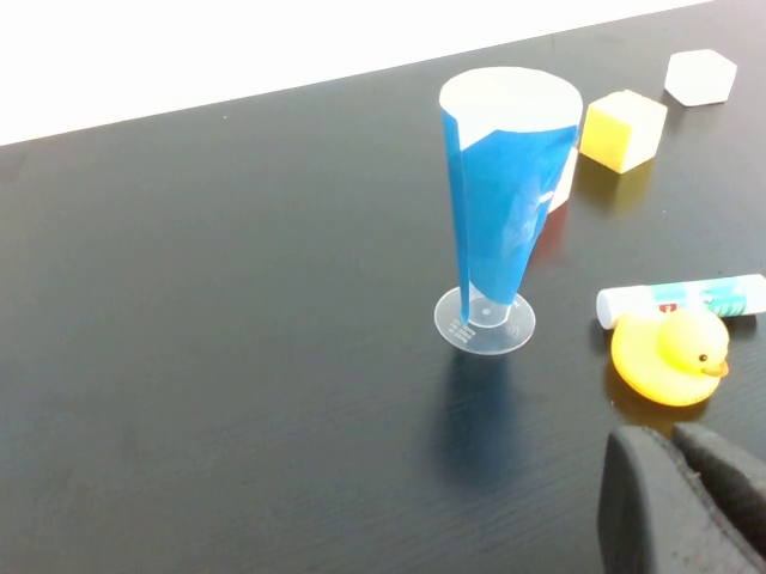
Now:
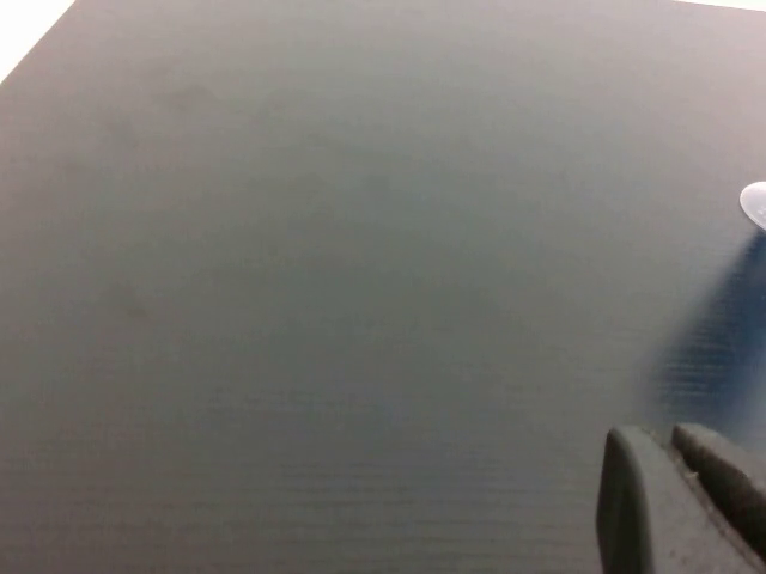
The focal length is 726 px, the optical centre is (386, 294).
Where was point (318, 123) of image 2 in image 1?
[59, 389]
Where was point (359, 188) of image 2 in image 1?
[115, 462]
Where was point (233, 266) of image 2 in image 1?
out of view
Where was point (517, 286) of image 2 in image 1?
[275, 525]
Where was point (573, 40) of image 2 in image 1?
[278, 175]
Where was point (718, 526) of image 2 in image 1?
on the gripper
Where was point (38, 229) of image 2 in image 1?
out of view
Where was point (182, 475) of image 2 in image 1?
out of view
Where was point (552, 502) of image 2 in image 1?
out of view
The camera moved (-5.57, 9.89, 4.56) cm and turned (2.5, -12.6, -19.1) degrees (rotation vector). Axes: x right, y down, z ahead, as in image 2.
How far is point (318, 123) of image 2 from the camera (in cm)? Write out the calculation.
Same point in image 1: (59, 389)
Lens distortion: small
Corrected for the turn = (59, 389) rotated by (-2.5, 12.6, 19.1) degrees = (216, 333)
Parallax in y = 333 − 123 = 210 px
Pixels from centre = 333 − 294 = 39 px
Depth = (focal length × move down − pixels from centre × move ahead) ÷ parallax = (726 × 9.89 − 39 × 4.56) ÷ 210 = (7180.14 − 177.84) ÷ 210 = 7002.3 ÷ 210 = 33.3 cm
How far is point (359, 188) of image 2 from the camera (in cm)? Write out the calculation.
Same point in image 1: (115, 462)
Lens distortion: small
Corrected for the turn = (115, 462) rotated by (-2.5, 12.6, 19.1) degrees = (239, 416)
Parallax in y = 416 − 188 = 228 px
Pixels from centre = 416 − 294 = 122 px
Depth = (focal length × move down − pixels from centre × move ahead) ÷ parallax = (726 × 9.89 − 122 × 4.56) ÷ 228 = (7180.14 − 556.32) ÷ 228 = 6623.82 ÷ 228 = 29.1 cm
